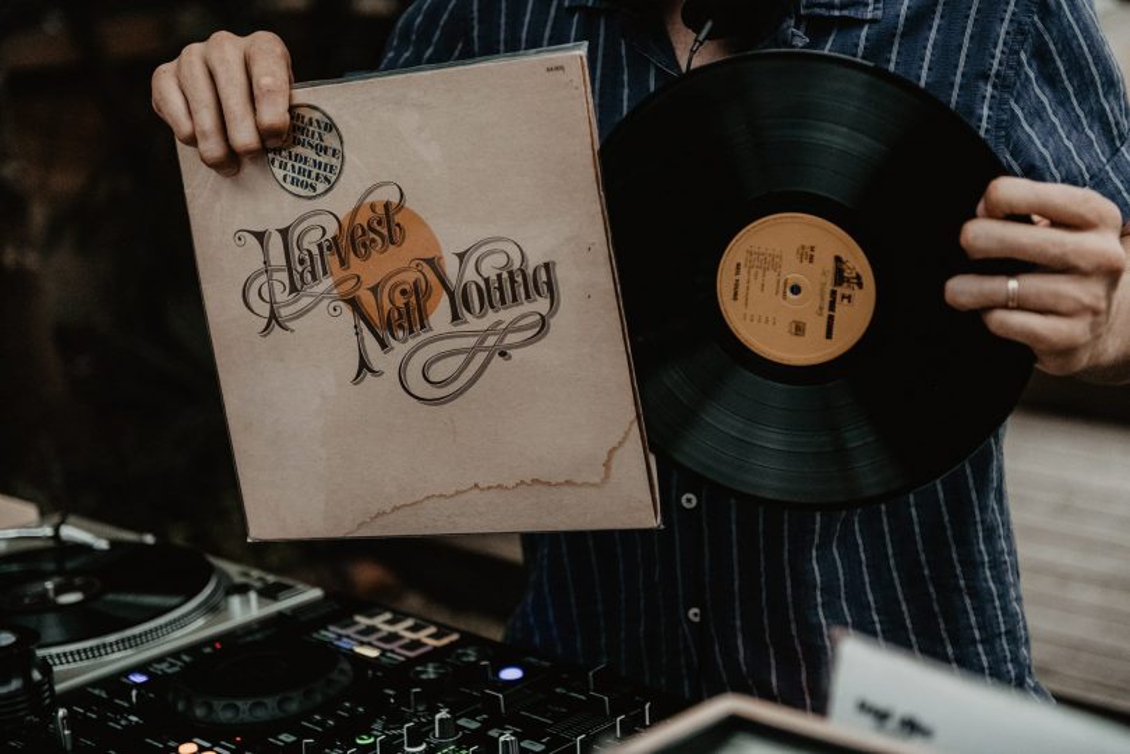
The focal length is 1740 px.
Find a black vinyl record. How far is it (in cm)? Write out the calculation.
Pixel: (807, 278)
Edges: (727, 60), (882, 496)
Size in pixels = sqrt((882 - 727)**2 + (496 - 60)**2) = 463 px
True size ~ 30.5 cm
Depth = focal length * true size / size in pixels = 1740 * 30.5 / 463 = 114.6 cm
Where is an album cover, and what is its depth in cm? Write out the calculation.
Pixel: (423, 310)
Edges: (389, 76), (456, 532)
Size in pixels = sqrt((456 - 389)**2 + (532 - 76)**2) = 461 px
True size ~ 30.9 cm
Depth = focal length * true size / size in pixels = 1740 * 30.9 / 461 = 116.6 cm
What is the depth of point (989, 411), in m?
1.115
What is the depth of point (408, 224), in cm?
115.8
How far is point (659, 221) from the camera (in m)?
1.174
